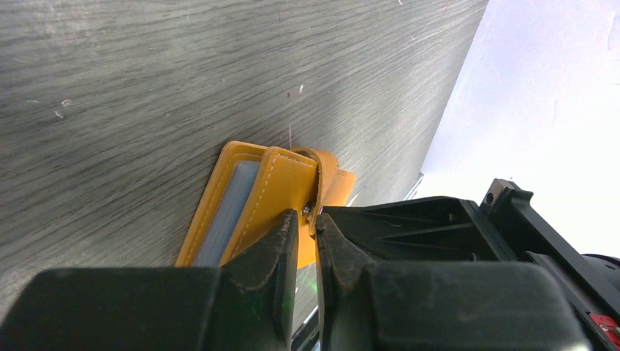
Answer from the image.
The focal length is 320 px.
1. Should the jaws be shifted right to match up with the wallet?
No
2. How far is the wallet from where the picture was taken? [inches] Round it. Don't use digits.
Five inches
